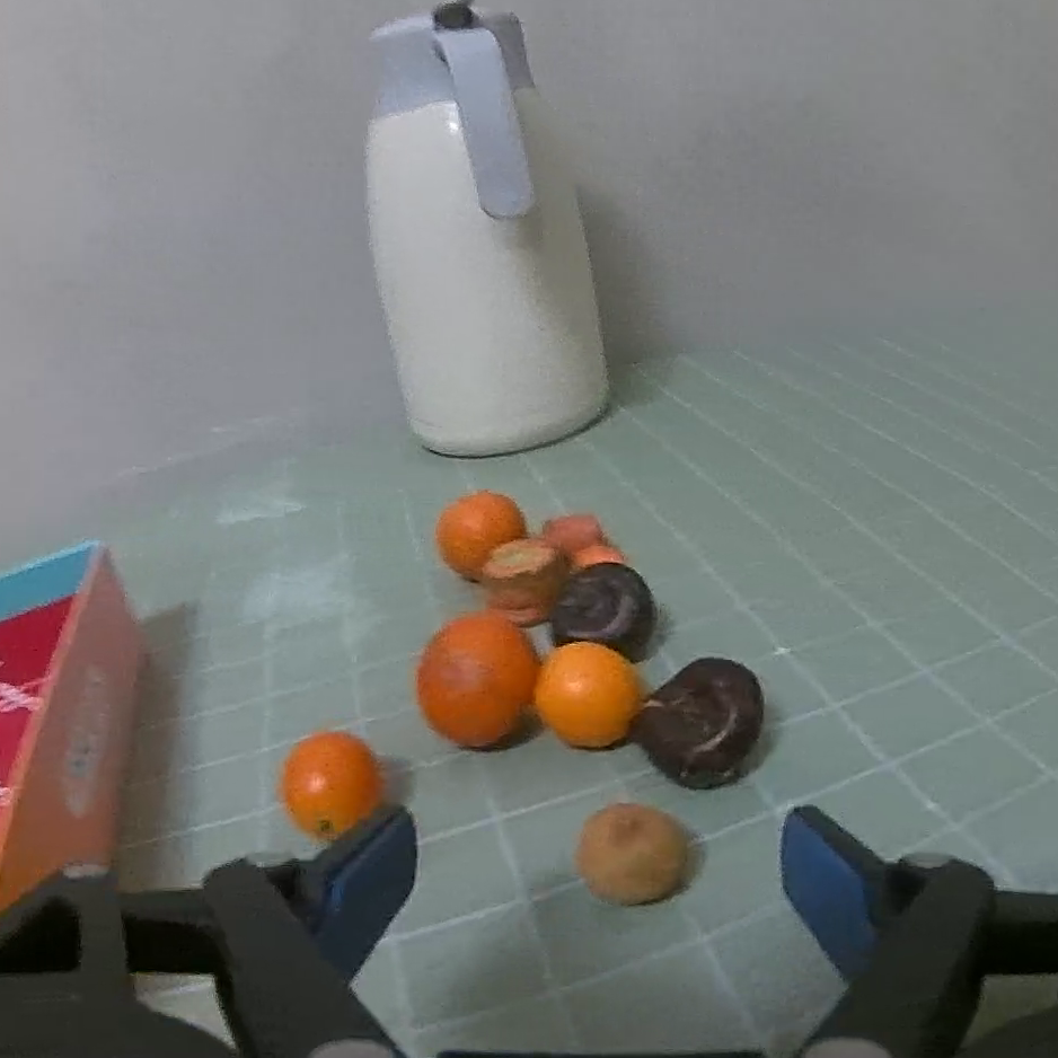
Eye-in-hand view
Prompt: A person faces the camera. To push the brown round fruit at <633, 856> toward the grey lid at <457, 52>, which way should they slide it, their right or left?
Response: Right.

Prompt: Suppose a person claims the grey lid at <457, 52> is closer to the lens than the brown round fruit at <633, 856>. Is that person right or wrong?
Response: Wrong.

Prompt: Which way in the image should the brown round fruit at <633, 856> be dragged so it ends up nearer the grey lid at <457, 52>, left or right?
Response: Left.

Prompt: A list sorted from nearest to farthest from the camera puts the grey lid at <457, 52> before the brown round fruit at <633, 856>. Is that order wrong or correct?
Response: Wrong.

